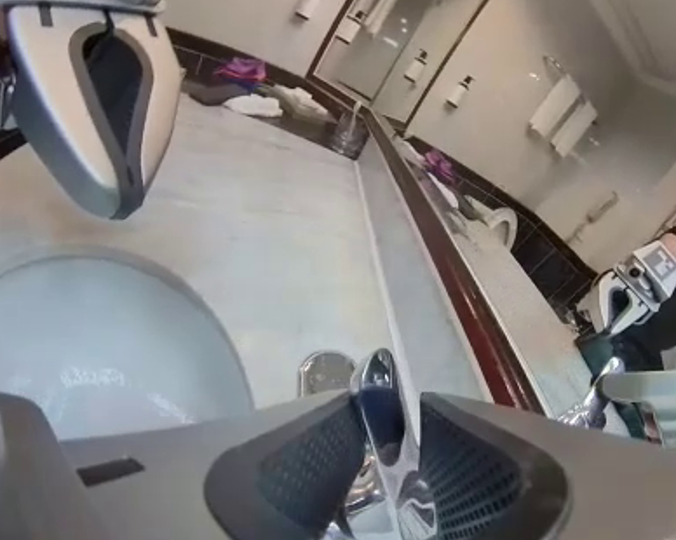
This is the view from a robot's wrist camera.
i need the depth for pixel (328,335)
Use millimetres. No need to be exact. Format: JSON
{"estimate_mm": 290}
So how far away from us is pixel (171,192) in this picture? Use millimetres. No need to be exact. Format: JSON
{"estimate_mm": 339}
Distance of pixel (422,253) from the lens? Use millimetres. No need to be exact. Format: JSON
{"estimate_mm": 314}
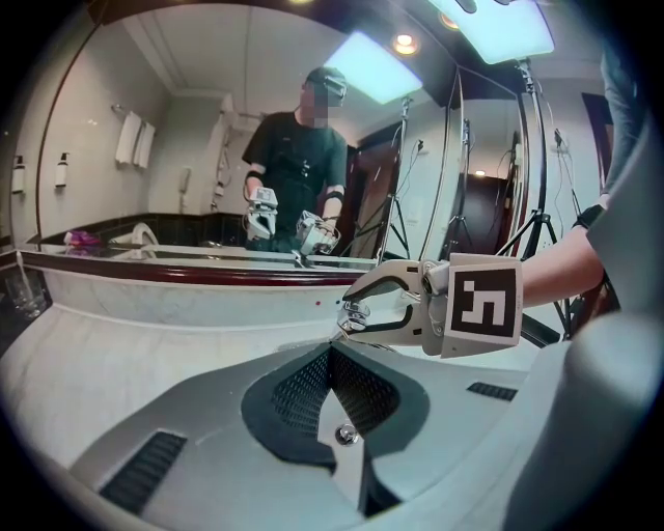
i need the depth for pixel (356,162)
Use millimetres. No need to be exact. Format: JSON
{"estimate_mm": 1670}
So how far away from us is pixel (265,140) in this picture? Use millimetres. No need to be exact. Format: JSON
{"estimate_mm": 632}
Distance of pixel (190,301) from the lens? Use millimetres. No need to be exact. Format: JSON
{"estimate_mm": 227}
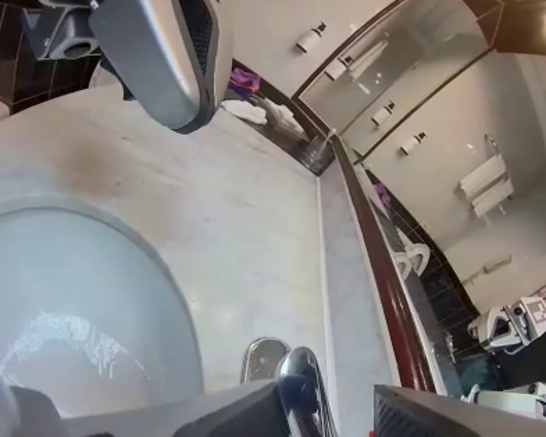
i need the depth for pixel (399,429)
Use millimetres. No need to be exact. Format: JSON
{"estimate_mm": 44}
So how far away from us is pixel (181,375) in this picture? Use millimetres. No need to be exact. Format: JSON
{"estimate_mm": 152}
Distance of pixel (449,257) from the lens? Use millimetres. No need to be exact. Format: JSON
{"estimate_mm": 1312}
